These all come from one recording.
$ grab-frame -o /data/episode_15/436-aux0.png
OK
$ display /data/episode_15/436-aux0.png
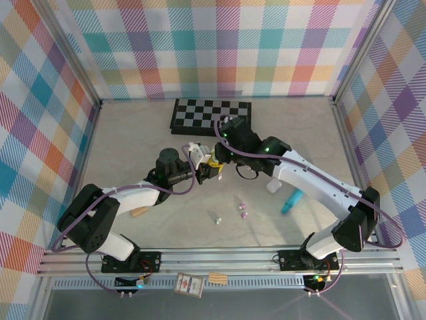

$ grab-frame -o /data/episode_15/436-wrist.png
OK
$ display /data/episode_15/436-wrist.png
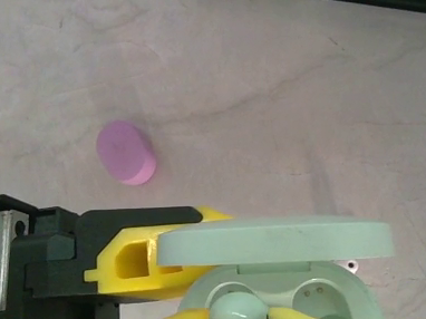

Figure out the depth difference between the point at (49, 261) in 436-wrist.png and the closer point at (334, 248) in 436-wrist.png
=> 39 mm
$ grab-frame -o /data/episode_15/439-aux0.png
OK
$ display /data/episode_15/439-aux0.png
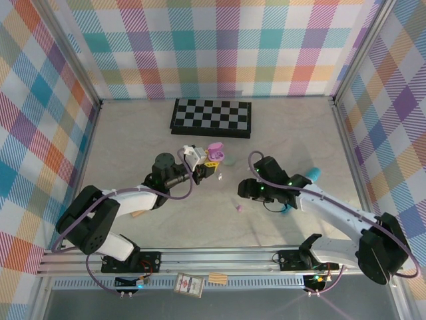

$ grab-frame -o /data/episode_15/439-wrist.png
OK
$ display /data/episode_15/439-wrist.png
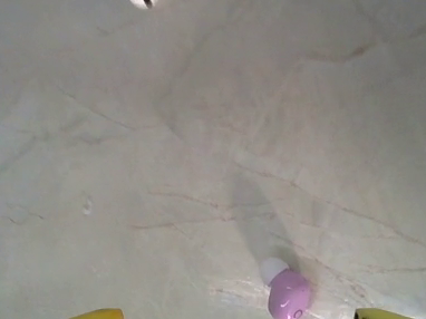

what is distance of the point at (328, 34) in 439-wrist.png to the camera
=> 165 mm
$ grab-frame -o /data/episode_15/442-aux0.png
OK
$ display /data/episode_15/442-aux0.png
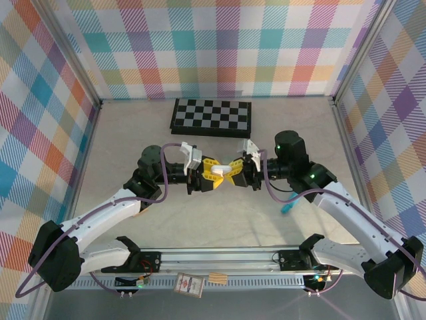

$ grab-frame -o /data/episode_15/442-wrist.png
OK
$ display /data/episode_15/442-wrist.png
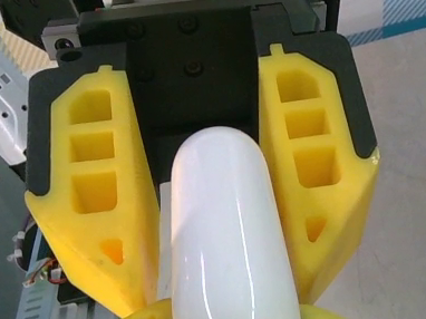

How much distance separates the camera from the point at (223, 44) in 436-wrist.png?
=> 396 mm
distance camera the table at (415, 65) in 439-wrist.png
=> 150 mm
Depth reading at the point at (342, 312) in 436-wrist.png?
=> 121 mm
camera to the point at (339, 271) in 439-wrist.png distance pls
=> 171 mm
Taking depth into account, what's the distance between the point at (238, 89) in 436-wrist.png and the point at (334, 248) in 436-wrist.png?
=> 297 mm
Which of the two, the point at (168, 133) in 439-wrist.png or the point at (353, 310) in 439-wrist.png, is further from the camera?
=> the point at (168, 133) in 439-wrist.png
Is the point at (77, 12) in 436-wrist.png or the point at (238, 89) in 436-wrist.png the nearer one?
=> the point at (238, 89) in 436-wrist.png
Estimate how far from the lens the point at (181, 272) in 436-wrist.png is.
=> 133 mm
